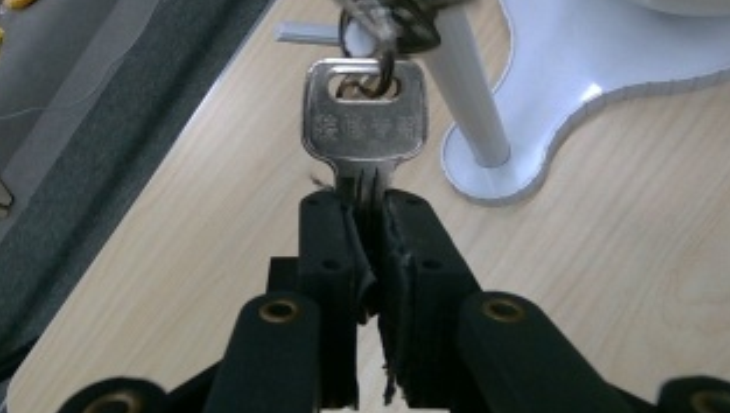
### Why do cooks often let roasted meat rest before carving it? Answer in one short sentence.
Resting helps the meat hold on to its juices when it is cut.

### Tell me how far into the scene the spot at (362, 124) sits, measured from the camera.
111 millimetres

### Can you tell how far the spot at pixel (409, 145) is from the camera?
112 millimetres

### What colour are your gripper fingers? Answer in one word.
Black

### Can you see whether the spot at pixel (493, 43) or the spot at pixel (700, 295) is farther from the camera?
the spot at pixel (493, 43)

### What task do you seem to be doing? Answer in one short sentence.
I seem to be gripping a key by its blade, perhaps to move or use it.

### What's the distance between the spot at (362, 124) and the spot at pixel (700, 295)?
227 millimetres

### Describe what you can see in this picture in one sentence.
A black two-fingered gripper holds a silver metal key above a light wood-grain surface, with a white, curved-edged base and a white post nearby.

